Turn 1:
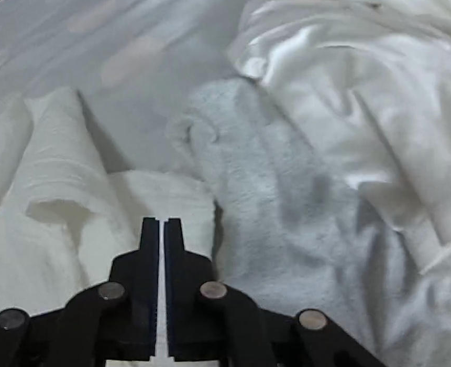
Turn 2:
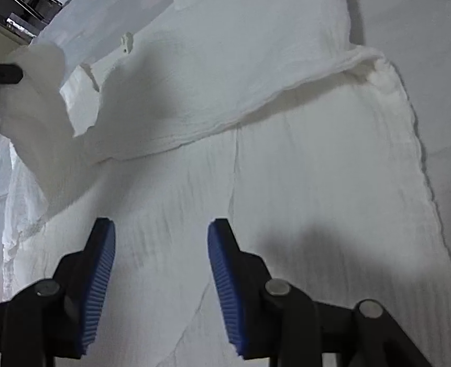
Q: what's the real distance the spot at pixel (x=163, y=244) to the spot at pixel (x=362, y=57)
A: 186 mm.
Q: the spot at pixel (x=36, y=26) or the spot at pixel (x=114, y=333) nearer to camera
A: The spot at pixel (x=114, y=333).
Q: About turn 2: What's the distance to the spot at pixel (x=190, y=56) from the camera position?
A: 272 mm.
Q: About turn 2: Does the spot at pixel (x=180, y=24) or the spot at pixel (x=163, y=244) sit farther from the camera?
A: The spot at pixel (x=180, y=24).
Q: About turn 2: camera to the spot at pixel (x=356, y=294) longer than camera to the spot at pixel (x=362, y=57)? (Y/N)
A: N.
